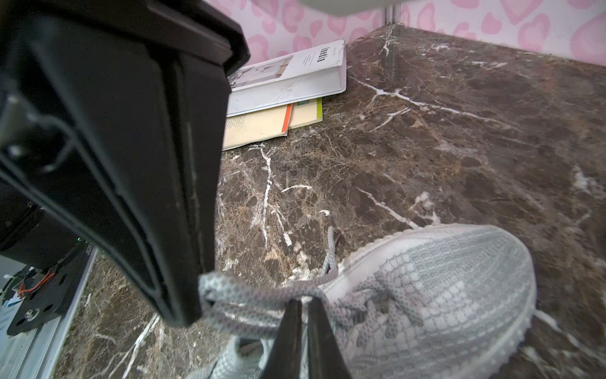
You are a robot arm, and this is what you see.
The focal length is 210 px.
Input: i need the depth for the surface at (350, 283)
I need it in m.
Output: 0.156 meters.
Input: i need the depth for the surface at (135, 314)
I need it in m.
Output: 0.232 meters.
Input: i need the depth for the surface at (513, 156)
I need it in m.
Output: 0.219 meters.
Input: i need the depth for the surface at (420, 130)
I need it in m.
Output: 0.279 meters.
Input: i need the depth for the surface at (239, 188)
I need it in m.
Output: 0.314 meters.
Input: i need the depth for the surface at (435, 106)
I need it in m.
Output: 0.300 meters.
